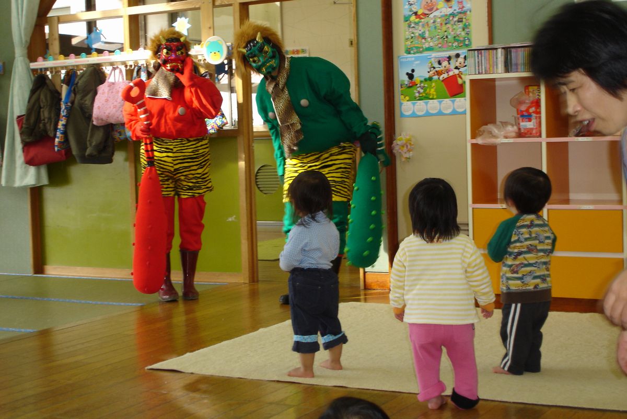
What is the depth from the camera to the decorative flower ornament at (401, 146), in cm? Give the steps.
Edge pixels: (403, 133), (403, 161)
Actual size across the view ≈ 15.8 cm
Apparent size = 161 - 133 = 28 px
Focal length ≈ 760 px
Distance from the camera = focal length × actual size / apparent size = 760 × 15.8 / 28 = 428.9 cm
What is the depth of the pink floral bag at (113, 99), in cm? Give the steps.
Edge pixels: (114, 66), (107, 124)
Actual size across the view ≈ 36.4 cm
Apparent size = √((114 - 107)² + (124 - 66)²) = 58 px
Distance from the camera = focal length × actual size / apparent size = 760 × 36.4 / 58 = 477.0 cm
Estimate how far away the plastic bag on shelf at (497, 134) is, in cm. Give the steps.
Edge pixels: (475, 137), (518, 128)
Actual size across the view ≈ 22.1 cm
Apparent size = √((518 - 475)² + (137 - 128)²) = 44 px
Distance from the camera = focal length × actual size / apparent size = 760 × 22.1 / 44 = 381.7 cm
